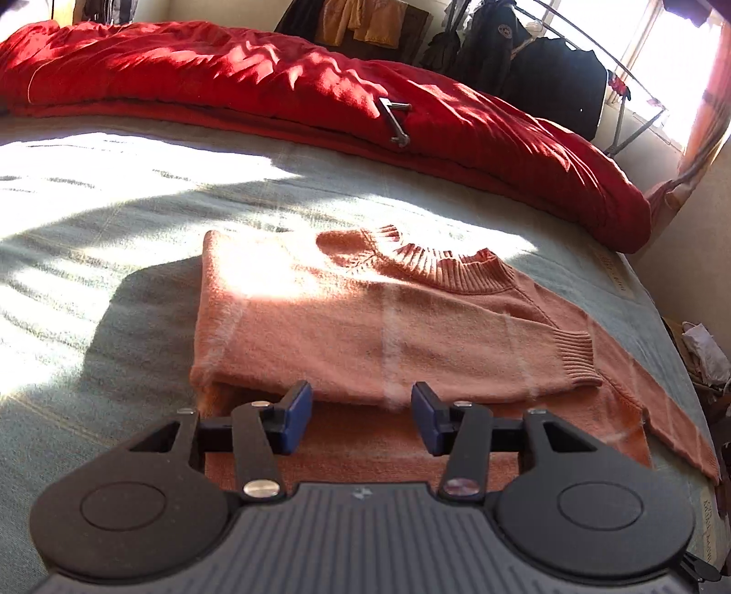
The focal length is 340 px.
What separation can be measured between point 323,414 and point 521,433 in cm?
15.1

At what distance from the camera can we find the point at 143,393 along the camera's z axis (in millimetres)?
187

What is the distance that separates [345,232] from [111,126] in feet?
1.49

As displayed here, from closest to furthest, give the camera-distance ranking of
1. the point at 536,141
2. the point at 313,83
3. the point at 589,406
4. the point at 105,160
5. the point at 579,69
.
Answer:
the point at 589,406, the point at 105,160, the point at 313,83, the point at 536,141, the point at 579,69

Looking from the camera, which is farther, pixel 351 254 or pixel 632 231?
pixel 632 231

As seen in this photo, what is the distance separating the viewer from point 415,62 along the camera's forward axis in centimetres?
140.3

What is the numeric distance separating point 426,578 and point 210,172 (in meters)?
0.45

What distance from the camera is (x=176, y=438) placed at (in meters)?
0.07

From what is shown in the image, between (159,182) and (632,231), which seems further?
(632,231)

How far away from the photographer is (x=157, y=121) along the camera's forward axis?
43.6 cm

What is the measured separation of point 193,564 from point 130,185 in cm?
41.4

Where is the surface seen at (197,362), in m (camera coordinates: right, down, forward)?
(-0.099, 0.033, 0.187)

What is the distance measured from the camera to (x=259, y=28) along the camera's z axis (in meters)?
1.43

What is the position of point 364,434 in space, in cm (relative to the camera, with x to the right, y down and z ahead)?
(0.2, 8.2, 21.2)

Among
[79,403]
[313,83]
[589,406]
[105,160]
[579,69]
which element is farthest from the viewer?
[579,69]

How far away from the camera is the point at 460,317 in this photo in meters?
0.32

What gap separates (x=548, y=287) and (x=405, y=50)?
142.3cm

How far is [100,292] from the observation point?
22.0 centimetres

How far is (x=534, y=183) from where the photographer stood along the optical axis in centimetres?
60.3

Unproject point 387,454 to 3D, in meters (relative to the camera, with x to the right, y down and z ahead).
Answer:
(0.016, 0.095, 0.206)

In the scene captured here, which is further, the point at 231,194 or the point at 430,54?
the point at 430,54

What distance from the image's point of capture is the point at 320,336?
248 millimetres

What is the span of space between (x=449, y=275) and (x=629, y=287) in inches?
23.39
